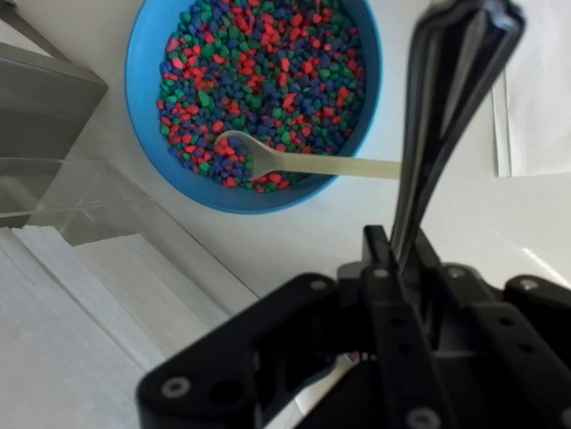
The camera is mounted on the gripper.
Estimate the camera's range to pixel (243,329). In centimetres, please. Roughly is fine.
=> Around 10 cm
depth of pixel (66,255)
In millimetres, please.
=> Around 269 mm
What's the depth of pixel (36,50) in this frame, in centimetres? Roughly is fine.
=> Around 38 cm
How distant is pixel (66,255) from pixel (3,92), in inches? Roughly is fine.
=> Around 5 in
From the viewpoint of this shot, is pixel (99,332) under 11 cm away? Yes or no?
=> No
